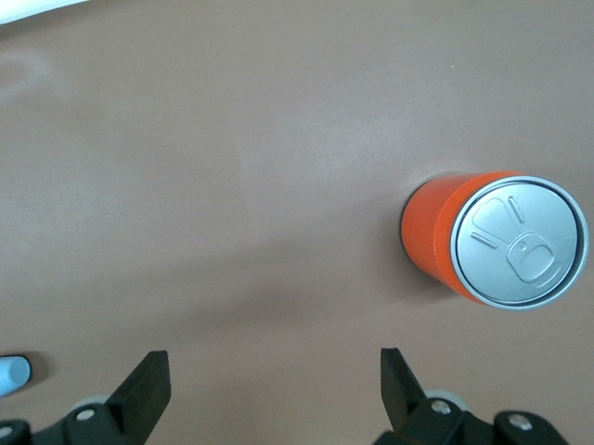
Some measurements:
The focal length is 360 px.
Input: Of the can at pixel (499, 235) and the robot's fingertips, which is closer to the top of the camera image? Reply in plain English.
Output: The can at pixel (499, 235) is closer to the top edge than the robot's fingertips.
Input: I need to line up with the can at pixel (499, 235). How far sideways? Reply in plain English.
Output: Seen from the wrist camera, the can at pixel (499, 235) is offset from the fingertips by 25.6 cm right.
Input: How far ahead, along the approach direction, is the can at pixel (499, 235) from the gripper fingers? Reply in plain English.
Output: The can at pixel (499, 235) lies ahead of the gripper tips, along the gripper axis, by 26.8 cm.
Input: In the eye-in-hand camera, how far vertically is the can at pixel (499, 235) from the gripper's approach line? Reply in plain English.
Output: Relative to where the jaws point in the wrist view, the can at pixel (499, 235) is 1.4 cm up.
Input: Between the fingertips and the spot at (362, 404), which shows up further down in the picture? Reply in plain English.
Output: In the picture, the spot at (362, 404) appears further down.
